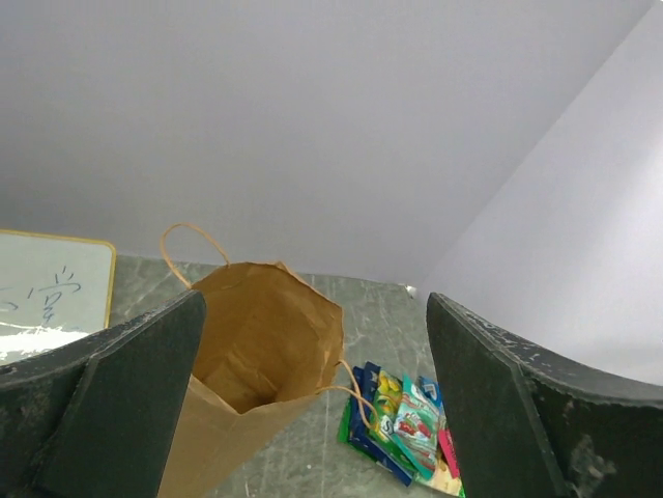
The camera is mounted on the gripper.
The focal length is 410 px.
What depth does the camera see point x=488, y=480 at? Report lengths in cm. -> 9.7 cm
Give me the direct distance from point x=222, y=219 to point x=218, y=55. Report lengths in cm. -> 34.7 cm
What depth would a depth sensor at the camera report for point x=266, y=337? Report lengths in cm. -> 69.2 cm
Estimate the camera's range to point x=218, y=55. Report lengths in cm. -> 64.6 cm
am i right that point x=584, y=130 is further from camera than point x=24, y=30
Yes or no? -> yes
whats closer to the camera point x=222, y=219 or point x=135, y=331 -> point x=135, y=331
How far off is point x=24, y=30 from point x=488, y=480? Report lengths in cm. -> 73.9 cm
